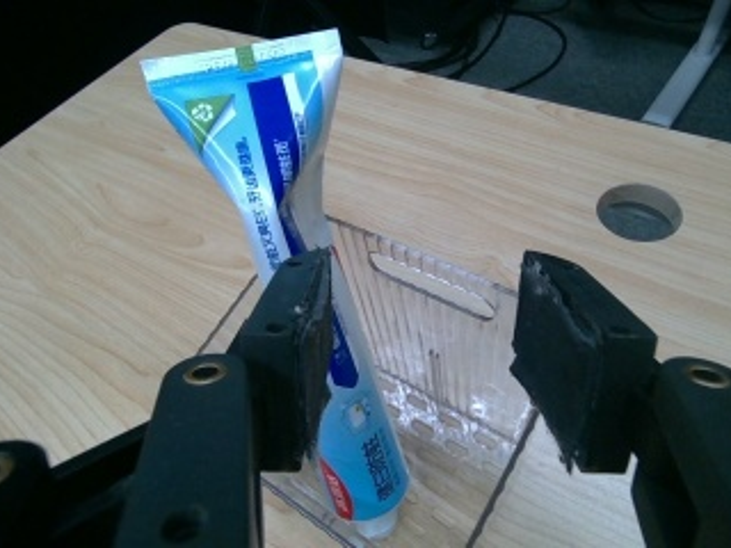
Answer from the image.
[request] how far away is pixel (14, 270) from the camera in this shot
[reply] about 15.2 in
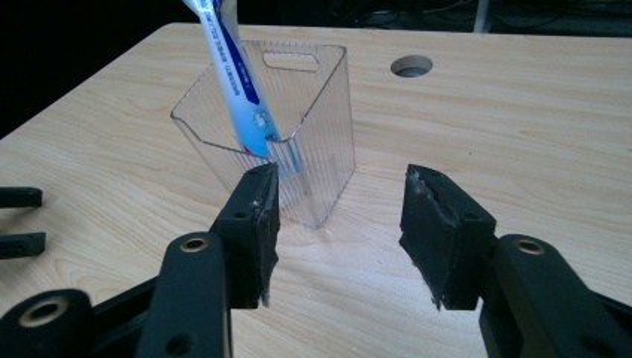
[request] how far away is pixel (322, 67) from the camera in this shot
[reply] about 9.7 in
